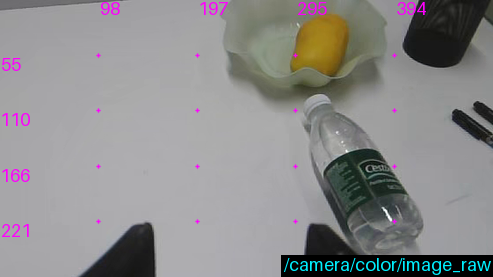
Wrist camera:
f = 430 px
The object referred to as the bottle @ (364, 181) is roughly 17.5 centimetres long.
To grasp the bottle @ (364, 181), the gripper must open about 6.8 centimetres.
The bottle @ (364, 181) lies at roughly 38.1 centimetres from the camera.
